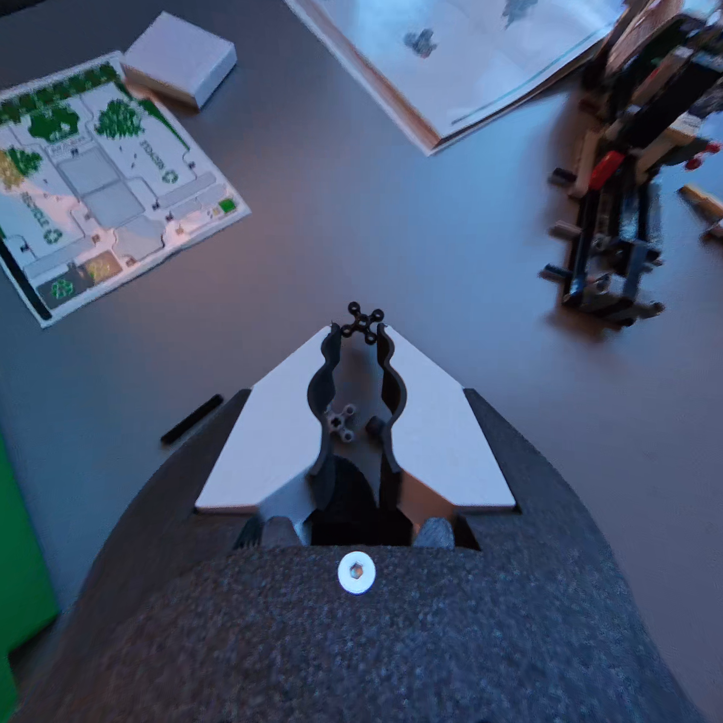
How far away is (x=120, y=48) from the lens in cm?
19.3

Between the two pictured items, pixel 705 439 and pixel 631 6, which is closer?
pixel 705 439

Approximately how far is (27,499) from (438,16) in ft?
1.264

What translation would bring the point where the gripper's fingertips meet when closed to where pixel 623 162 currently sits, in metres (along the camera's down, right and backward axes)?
(-0.107, 0.159, -0.032)

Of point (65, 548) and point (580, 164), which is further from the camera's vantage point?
point (580, 164)

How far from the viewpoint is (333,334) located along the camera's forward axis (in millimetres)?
125

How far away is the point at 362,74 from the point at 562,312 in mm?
208

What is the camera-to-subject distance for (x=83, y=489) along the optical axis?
133mm

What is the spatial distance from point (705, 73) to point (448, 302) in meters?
0.148

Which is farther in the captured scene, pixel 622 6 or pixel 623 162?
pixel 622 6

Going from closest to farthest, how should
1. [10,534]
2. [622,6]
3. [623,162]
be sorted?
[10,534], [623,162], [622,6]

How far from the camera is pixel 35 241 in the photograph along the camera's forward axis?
0.158 m

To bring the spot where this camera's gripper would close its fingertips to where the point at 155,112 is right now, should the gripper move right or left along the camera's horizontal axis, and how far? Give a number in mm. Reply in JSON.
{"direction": "left", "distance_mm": 125}

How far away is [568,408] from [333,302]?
140 mm

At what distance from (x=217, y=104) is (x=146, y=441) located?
20.5cm

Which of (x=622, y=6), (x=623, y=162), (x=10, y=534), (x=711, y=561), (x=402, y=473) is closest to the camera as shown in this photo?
(x=402, y=473)

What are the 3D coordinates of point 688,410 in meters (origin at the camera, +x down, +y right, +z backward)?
(0.028, 0.186, -0.172)

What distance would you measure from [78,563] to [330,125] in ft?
0.872

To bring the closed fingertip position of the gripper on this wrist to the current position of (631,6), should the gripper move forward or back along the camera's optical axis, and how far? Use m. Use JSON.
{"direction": "forward", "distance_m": 0.036}

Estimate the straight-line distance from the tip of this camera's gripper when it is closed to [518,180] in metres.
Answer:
0.155

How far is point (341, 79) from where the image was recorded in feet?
0.676

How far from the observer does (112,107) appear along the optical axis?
18.2cm

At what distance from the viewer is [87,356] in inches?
5.79

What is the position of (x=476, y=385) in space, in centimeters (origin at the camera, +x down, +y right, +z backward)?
(1.3, 6.2, -16.3)

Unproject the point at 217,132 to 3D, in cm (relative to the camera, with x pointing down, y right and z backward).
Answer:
(-14.0, -8.8, -18.6)

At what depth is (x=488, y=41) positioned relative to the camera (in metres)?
0.220

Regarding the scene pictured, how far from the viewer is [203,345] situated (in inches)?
6.07
